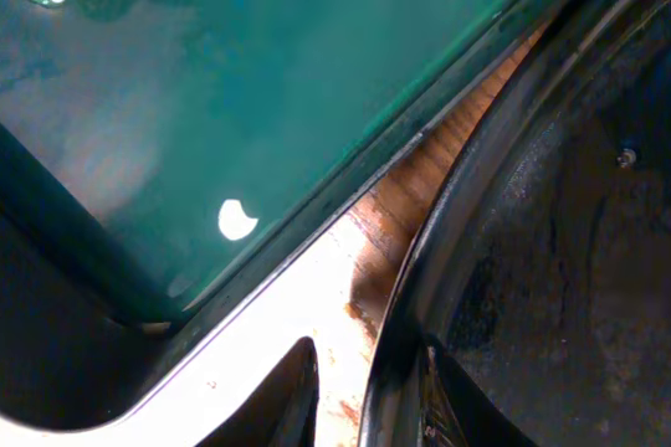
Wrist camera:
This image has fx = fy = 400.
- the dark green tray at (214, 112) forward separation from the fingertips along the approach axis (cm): 3
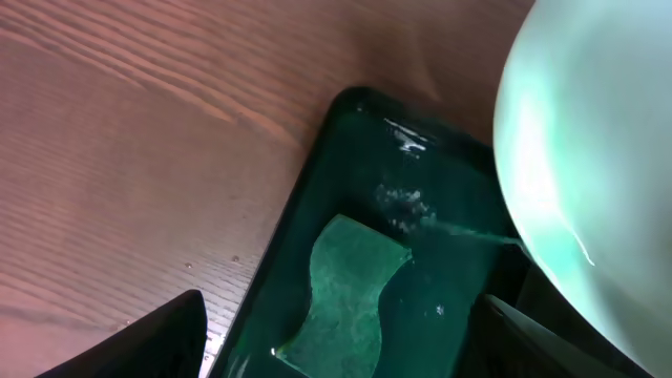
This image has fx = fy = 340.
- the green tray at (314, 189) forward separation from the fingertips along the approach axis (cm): 18
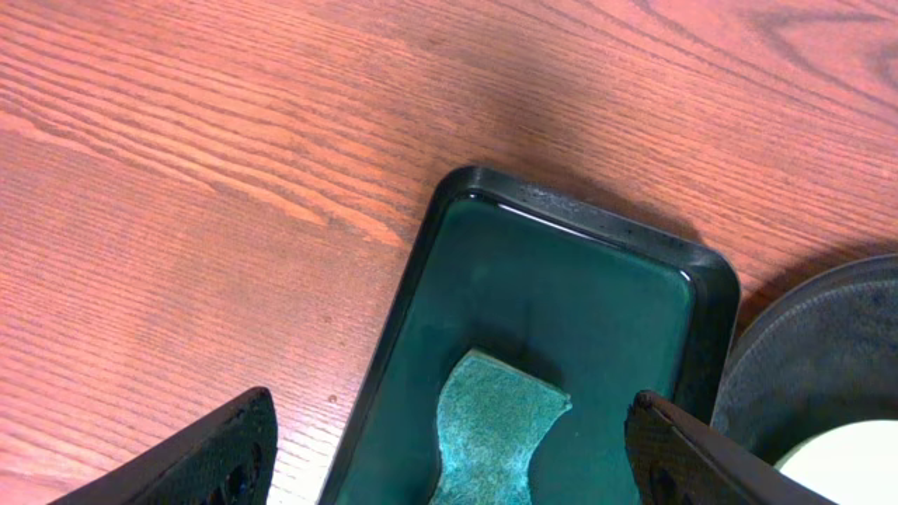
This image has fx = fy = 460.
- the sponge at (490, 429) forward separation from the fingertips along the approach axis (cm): 11
